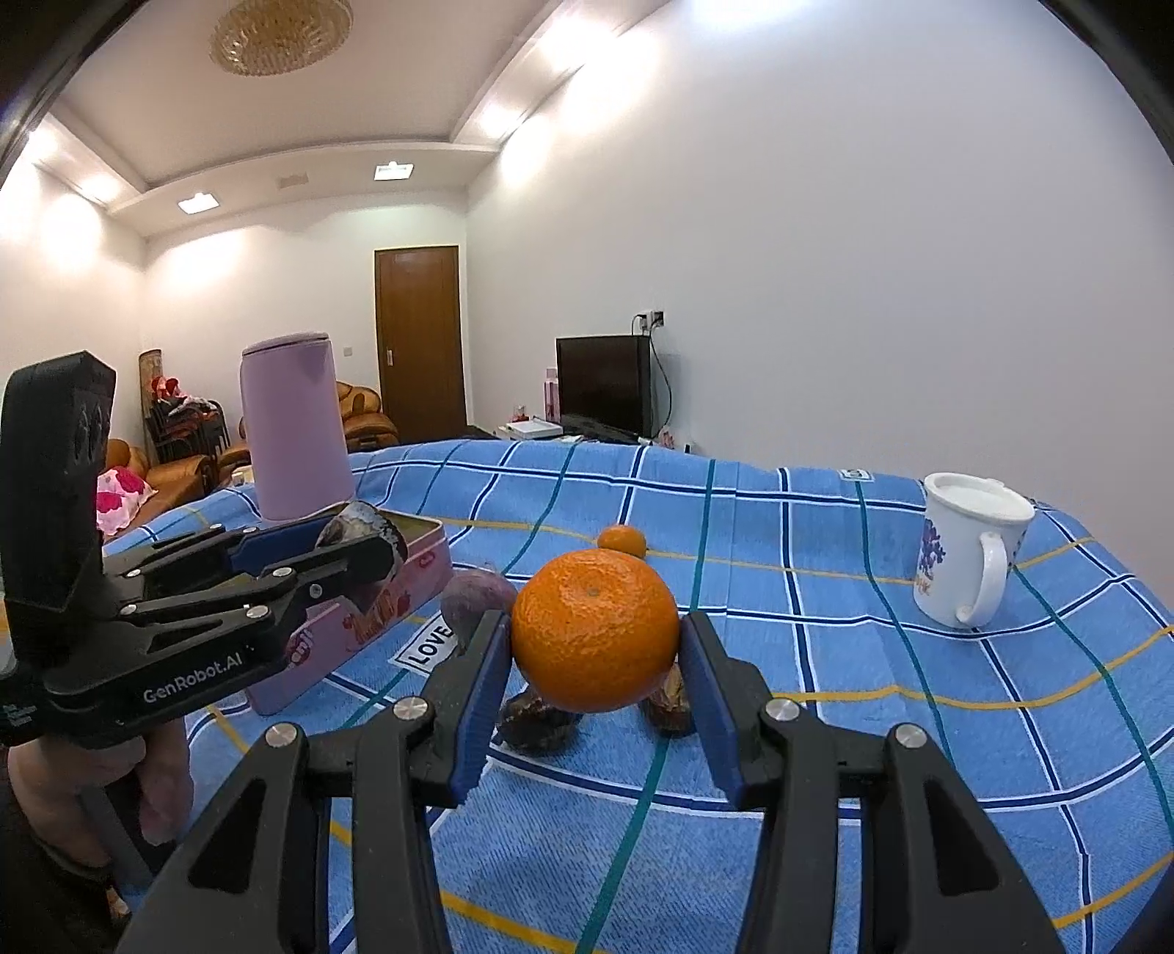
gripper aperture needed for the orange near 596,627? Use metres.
0.042 metres

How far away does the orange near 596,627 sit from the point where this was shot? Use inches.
Approximately 4.1 inches.

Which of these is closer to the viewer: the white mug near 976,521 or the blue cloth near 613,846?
It looks like the blue cloth is nearer.

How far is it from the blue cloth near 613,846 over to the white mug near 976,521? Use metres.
Close to 0.289 metres.

